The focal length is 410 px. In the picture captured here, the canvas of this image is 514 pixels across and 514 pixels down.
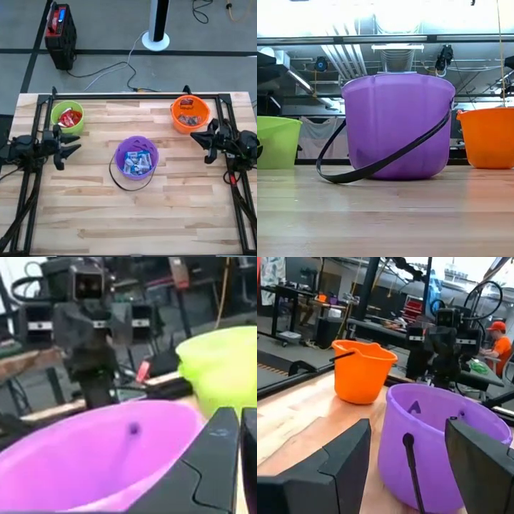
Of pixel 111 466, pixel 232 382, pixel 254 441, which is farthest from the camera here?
pixel 232 382

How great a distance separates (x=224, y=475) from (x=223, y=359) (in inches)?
20.59

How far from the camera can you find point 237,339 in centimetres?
68.4

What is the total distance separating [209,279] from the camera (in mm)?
3935

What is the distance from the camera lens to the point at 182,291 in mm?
3921

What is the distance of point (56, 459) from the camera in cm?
40.3

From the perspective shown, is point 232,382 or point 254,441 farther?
point 232,382

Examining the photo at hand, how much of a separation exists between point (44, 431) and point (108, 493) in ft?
0.284

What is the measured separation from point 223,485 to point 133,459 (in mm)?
346

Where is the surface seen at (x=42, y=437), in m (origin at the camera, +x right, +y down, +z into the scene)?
(-0.075, 0.047, 0.397)

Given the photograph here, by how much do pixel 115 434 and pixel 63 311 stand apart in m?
0.226

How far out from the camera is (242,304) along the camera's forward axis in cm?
420.3

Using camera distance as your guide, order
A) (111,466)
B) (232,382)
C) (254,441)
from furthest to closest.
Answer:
(232,382) > (111,466) > (254,441)

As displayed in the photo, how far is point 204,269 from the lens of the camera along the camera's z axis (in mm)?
3925

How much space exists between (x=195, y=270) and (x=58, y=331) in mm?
3583

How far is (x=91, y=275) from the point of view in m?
0.595

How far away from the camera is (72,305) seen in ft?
1.878

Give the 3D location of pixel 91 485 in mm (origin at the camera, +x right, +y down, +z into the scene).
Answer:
(-33, 95, 414)

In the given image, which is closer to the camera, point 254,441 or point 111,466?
point 254,441

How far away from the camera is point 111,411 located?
0.404 metres

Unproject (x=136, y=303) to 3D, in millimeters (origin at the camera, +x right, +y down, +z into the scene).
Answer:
(13, -120, 597)

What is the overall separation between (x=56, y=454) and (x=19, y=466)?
35 millimetres
